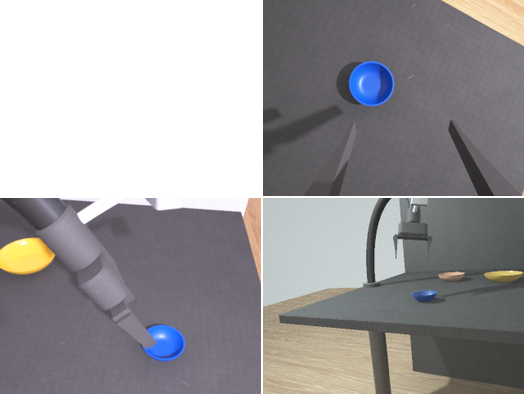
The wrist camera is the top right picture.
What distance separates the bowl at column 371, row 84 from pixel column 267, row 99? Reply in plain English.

About 19.5 centimetres apart.

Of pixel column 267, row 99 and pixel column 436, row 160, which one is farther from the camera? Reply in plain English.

My answer is pixel column 436, row 160.

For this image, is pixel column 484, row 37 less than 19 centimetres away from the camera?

no

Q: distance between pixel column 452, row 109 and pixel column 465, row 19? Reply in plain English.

Somewhere around 20.4 centimetres.

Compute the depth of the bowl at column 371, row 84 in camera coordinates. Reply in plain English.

30.2 centimetres or so.

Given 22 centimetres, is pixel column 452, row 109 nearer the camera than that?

no

